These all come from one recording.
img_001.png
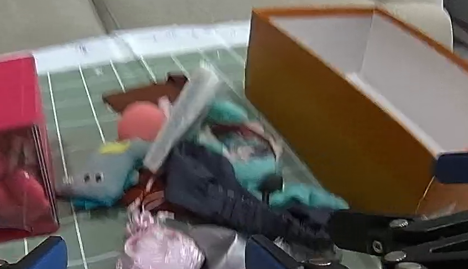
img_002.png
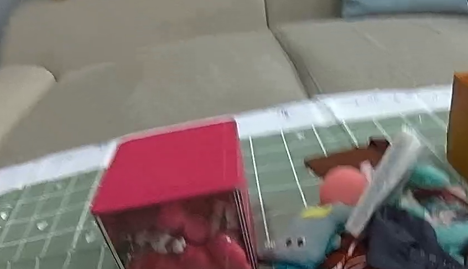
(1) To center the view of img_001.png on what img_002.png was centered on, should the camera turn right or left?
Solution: left
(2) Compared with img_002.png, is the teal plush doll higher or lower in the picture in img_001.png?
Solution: higher
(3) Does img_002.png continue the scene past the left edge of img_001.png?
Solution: yes
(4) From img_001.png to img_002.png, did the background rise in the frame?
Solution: no
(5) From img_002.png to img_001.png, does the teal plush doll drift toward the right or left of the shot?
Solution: left
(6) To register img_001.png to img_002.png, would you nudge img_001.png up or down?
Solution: down
